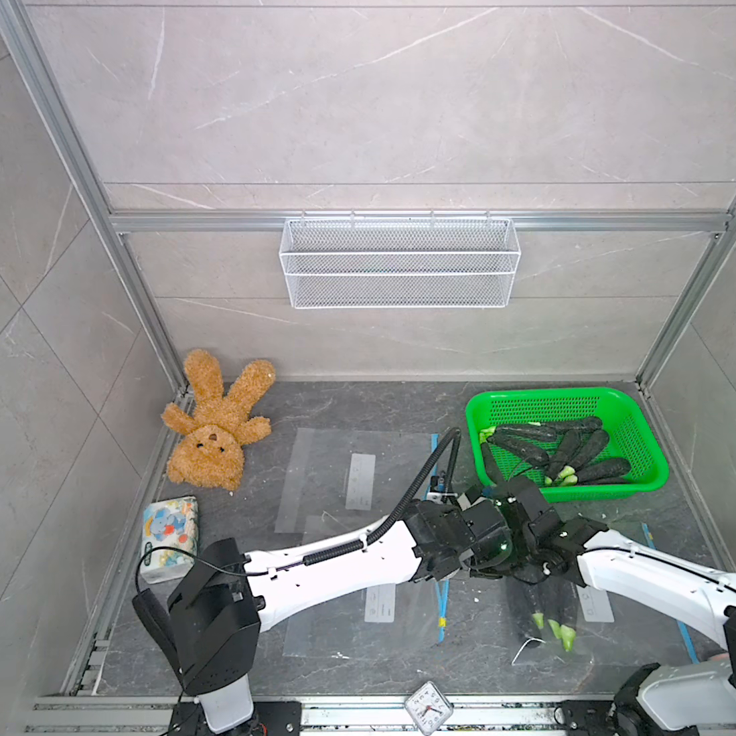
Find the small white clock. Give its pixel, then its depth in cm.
(429, 708), 75.4 cm
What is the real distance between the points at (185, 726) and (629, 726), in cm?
64.9
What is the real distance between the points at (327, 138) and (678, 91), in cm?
57.5
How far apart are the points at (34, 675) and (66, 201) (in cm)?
78.6
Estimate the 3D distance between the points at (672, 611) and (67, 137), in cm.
111.2
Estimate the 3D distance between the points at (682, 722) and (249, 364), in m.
0.98
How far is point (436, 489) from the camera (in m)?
0.73
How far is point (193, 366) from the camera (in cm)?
107.9
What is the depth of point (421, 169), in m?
0.87
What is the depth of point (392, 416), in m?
1.16
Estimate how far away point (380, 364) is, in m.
1.24
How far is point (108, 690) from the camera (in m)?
0.79
